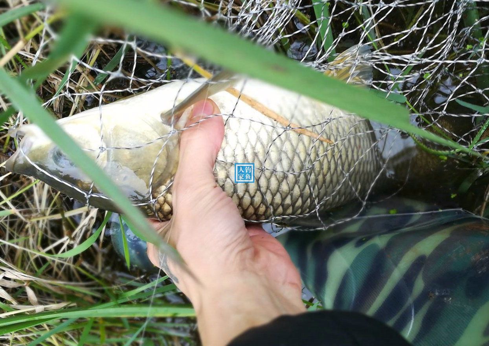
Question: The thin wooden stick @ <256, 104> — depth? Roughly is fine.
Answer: 32 cm

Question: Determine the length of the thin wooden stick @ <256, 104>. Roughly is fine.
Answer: 12 cm

